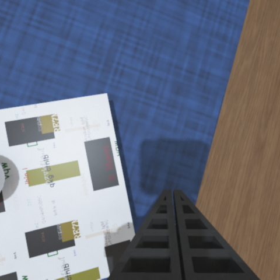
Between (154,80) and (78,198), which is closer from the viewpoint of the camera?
(78,198)

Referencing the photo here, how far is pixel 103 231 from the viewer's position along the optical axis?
14.3 cm

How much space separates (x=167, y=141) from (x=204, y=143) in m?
0.031

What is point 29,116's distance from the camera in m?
0.143

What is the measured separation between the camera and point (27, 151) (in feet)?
0.465

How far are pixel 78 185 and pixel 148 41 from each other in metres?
0.123

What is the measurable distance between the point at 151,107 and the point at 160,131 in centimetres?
2.0

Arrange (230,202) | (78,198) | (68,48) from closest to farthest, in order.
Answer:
(78,198) → (68,48) → (230,202)

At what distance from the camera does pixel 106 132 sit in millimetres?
147

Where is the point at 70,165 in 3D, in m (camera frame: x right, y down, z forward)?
(-0.045, 0.017, 0.144)

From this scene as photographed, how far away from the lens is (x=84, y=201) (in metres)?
0.143

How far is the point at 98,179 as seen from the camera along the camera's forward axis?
0.145 meters

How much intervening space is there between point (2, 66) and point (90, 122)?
0.257ft

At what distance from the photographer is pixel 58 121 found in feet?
0.475

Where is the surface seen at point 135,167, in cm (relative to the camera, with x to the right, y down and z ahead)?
(-0.4, 2.1, 16.5)

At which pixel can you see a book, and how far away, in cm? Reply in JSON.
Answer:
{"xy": [50, 193], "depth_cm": 14.1}

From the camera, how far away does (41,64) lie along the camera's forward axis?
6.45 inches
